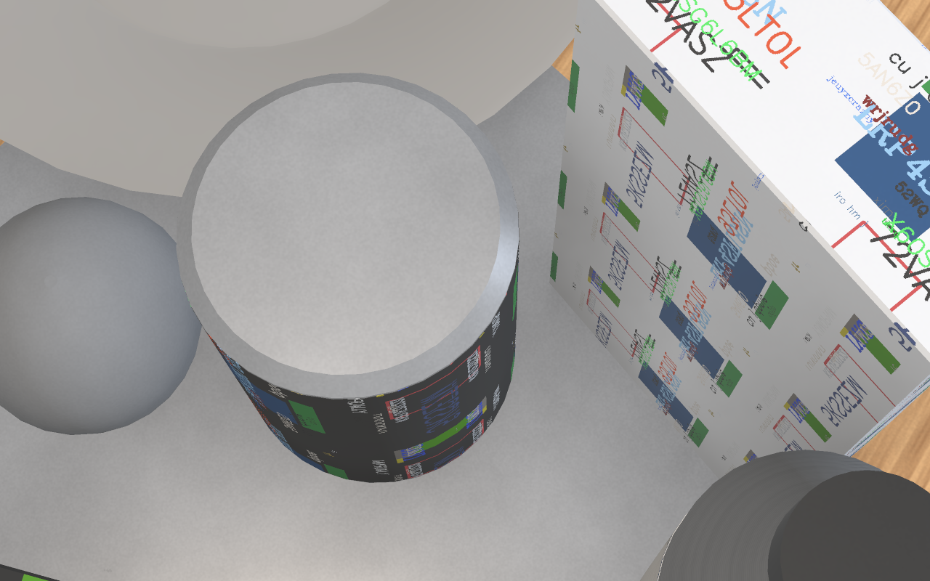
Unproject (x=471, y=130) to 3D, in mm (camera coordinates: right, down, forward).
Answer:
(2, -35, 356)

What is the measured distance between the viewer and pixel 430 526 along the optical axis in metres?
0.440

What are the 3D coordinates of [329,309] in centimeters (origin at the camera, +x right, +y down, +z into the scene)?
(-2.8, 0.4, 34.3)

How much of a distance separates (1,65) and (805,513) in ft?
0.956

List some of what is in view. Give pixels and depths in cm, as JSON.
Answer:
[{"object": "can", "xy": [357, 271], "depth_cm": 34.5}]

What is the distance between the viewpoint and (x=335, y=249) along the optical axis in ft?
1.138

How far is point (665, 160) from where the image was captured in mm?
309

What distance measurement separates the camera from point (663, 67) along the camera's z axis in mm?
280

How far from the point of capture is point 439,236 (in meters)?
0.347

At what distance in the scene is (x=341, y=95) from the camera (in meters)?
0.357

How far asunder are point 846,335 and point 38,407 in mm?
210

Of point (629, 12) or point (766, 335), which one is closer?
point (629, 12)

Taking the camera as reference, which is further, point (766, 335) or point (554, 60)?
point (554, 60)

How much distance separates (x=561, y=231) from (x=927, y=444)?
0.122 meters

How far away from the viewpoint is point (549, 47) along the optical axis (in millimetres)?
461

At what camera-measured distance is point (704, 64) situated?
0.280 meters

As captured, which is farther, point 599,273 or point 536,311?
point 536,311

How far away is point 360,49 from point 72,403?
0.448 ft
